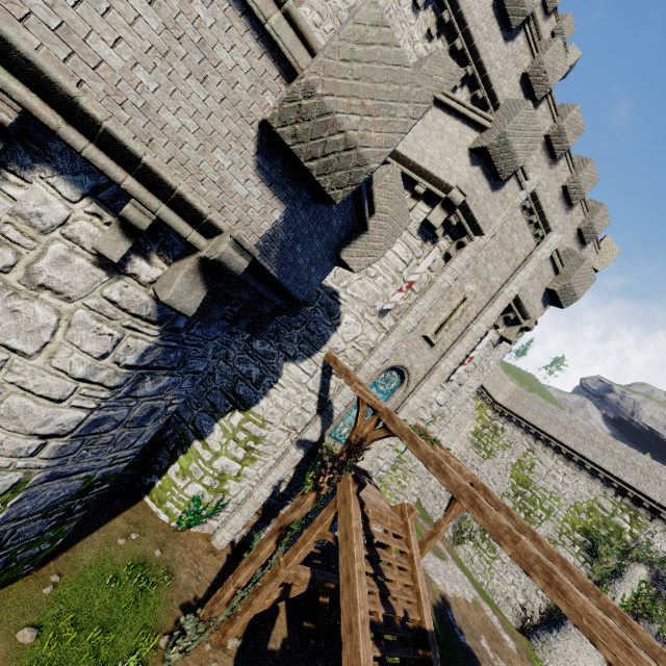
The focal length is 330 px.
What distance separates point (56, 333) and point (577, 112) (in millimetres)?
21086

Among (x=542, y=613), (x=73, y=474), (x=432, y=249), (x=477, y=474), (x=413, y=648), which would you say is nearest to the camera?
(x=73, y=474)

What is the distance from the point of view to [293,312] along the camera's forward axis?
767 cm

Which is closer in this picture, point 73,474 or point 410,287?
point 73,474

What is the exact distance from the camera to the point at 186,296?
15.4 ft

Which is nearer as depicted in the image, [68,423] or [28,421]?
[28,421]

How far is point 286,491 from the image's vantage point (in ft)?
41.5

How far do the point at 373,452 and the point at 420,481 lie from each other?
9.03m

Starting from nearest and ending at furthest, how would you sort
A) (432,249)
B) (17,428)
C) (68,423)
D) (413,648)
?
(17,428)
(68,423)
(413,648)
(432,249)

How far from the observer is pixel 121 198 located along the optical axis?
4324 mm

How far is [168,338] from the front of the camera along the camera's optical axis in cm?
554

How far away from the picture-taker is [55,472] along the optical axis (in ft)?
18.4

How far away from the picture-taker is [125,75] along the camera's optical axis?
3.58 metres

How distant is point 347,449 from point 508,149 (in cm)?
1014

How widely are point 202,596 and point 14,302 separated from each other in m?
9.82

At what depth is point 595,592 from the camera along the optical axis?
321 inches

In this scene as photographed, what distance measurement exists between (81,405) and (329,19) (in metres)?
13.3

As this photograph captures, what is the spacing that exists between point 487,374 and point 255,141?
20122 mm

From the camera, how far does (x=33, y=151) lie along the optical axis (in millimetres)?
3850

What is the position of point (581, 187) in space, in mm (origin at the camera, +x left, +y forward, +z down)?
(-12798, 17172, -7486)

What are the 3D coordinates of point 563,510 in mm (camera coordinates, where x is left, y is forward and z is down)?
(-18743, 27078, 14428)

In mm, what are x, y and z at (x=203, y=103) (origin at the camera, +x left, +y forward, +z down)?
(1540, 3957, -2727)

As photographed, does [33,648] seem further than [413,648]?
No
